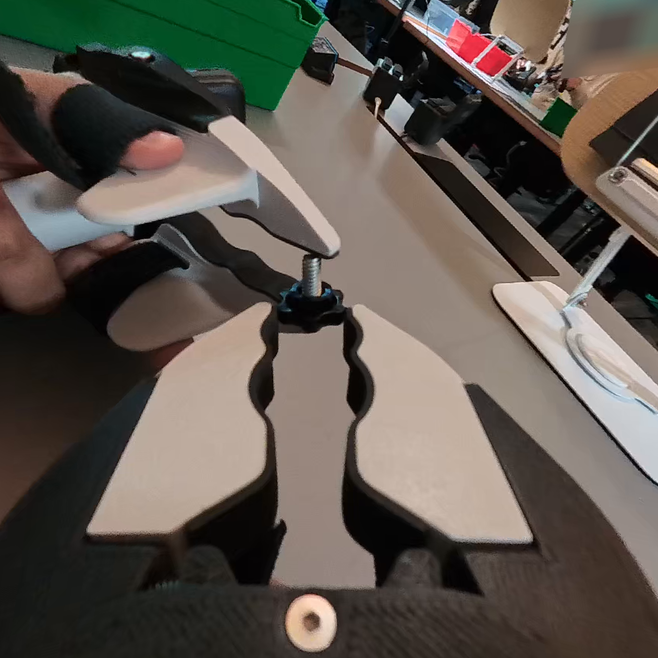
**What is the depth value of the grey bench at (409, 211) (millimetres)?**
469 mm.

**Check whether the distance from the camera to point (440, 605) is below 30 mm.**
No.

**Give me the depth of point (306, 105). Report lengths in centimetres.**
54.0 cm.

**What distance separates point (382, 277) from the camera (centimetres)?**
35.2 cm.

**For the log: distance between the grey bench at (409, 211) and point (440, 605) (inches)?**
17.9 in.

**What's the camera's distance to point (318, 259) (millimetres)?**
130 mm.

